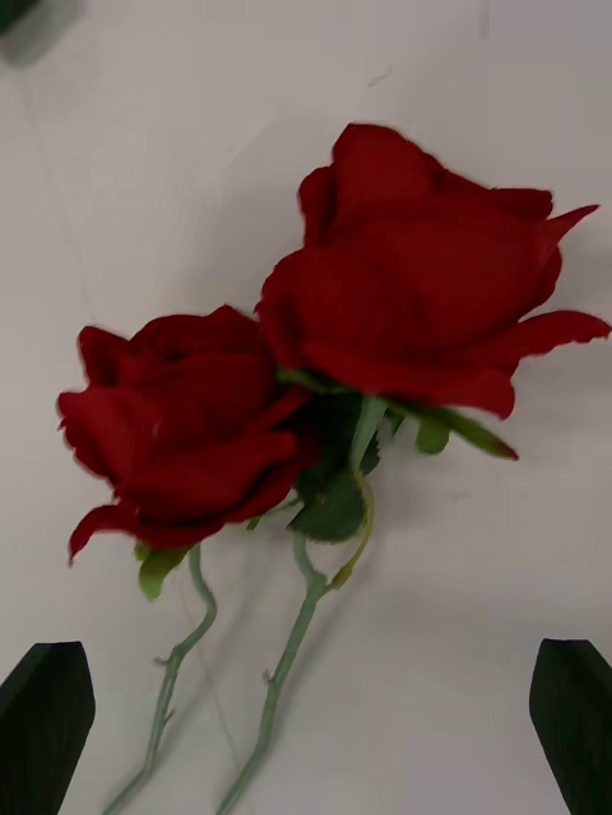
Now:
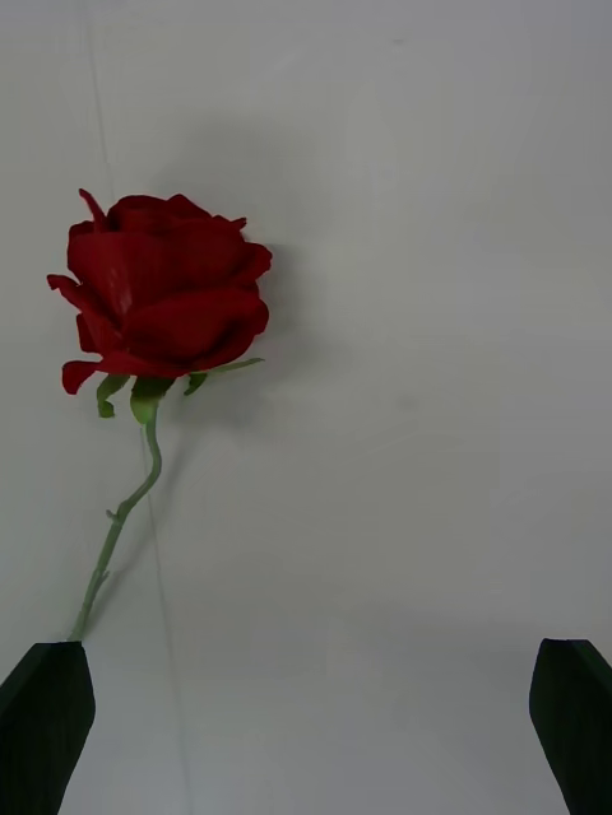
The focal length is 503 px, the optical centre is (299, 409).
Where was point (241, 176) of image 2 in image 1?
[225, 269]
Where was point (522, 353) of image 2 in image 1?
[595, 419]
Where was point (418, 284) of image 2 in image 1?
hidden
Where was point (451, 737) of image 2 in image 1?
out of view
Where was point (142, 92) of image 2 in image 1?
[107, 201]
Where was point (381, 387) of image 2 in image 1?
[428, 480]
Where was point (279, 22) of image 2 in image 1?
[234, 96]
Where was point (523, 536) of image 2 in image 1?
out of view
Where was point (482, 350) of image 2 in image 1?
[543, 423]
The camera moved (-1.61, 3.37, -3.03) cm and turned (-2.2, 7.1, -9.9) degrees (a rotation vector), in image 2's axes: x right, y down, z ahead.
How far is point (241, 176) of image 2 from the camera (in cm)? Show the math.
Same point in image 1: (225, 269)
Lens distortion: small
With the camera's turn undone = (225, 269) rotated by (2.2, -7.1, 9.9) degrees = (187, 228)
Disparity in x = 187 − 241 = -54 px
Pixels from centre = 187 − 299 = -112 px
Depth = (focal length × move right − pixels from centre × move ahead) ÷ disparity = (503 × (-1.61) − (-112) × (-3.03)) ÷ (-54) = (-809.83 − 339.36) ÷ (-54) = -1149.19 ÷ (-54) = 21.3 cm
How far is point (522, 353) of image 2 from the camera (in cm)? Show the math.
Same point in image 1: (595, 419)
Lens distortion: small
With the camera's turn undone = (595, 419) rotated by (2.2, -7.1, 9.9) degrees = (512, 442)
Disparity in y = 442 − 353 = 89 px
Pixels from centre = 442 − 409 = 33 px
Depth = (focal length × move down − pixels from centre × move ahead) ÷ disparity = (503 × 3.37 − 33 × (-3.03)) ÷ 89 = (1695.11 − (-99.99)) ÷ 89 = 1795.1 ÷ 89 = 20.2 cm
